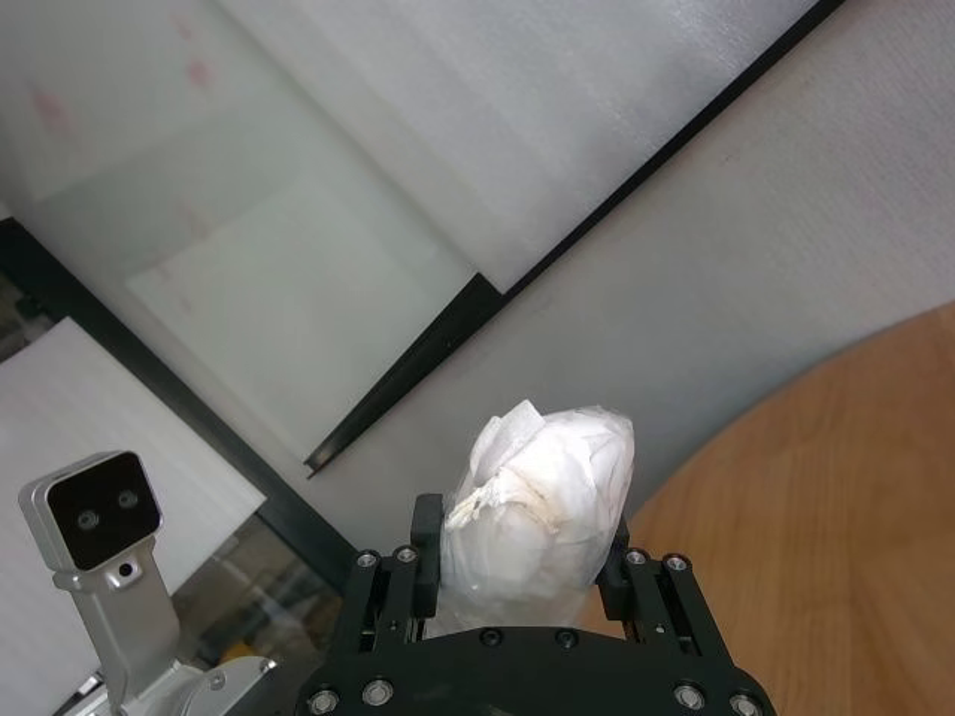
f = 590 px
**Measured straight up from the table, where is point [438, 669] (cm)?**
23.1 centimetres

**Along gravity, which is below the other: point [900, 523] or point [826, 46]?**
point [900, 523]

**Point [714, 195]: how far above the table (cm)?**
18.6 centimetres

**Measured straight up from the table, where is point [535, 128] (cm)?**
34.5 centimetres

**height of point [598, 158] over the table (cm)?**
28.2 centimetres

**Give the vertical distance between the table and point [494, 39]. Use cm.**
42.4 centimetres

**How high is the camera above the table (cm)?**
27.1 centimetres

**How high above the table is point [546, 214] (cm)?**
28.0 centimetres

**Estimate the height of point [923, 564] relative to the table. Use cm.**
0.0 centimetres

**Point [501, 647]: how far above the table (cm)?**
22.4 centimetres

